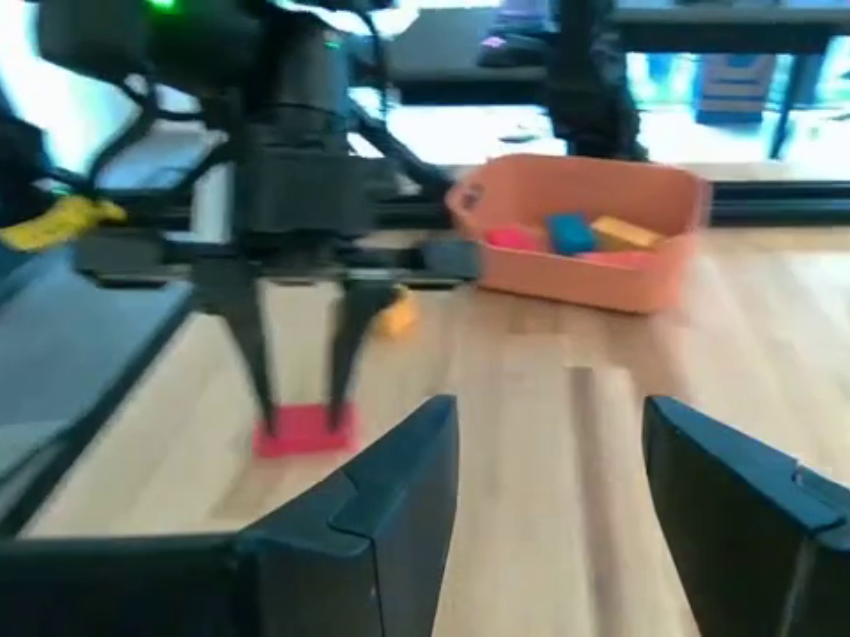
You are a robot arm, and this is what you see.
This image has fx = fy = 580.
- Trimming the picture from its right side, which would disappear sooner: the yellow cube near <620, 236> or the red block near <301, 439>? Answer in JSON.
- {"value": "the yellow cube"}
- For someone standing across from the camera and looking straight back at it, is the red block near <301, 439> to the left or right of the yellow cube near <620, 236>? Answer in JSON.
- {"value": "right"}
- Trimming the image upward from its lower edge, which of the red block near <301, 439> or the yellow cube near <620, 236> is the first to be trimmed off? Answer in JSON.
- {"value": "the red block"}
